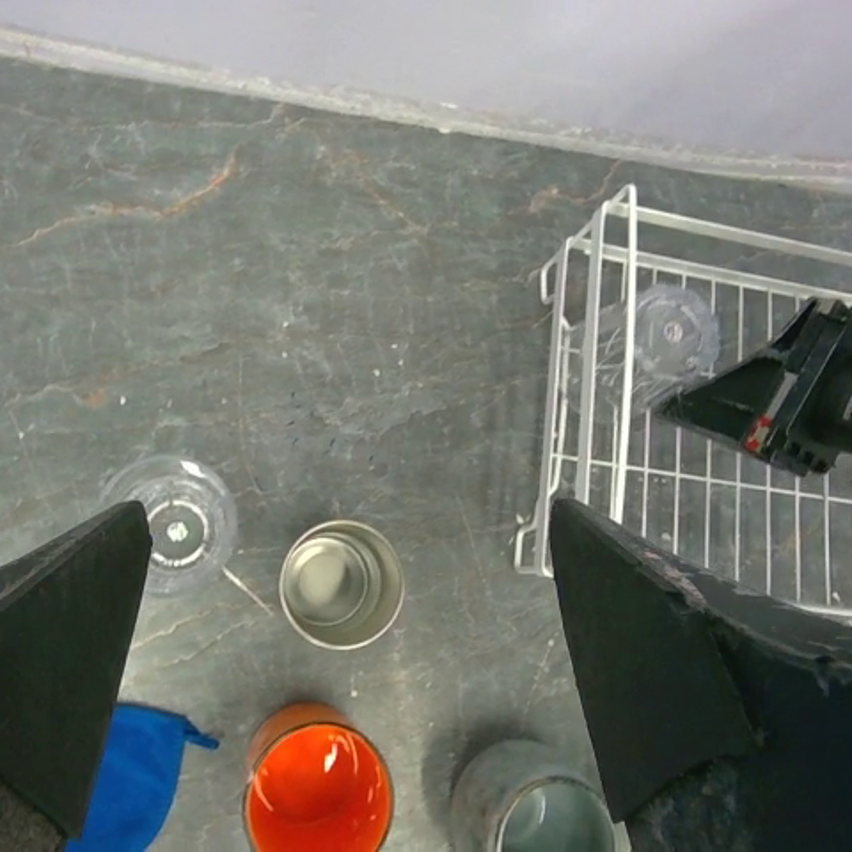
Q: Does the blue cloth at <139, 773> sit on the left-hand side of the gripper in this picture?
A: yes
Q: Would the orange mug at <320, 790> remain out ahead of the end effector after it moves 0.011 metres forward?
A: yes
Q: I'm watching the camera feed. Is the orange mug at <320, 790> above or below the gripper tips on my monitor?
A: below
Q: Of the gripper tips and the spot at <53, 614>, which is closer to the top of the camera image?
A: the gripper tips
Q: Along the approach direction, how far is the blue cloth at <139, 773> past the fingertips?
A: 33 millimetres
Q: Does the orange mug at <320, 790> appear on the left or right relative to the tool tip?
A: left
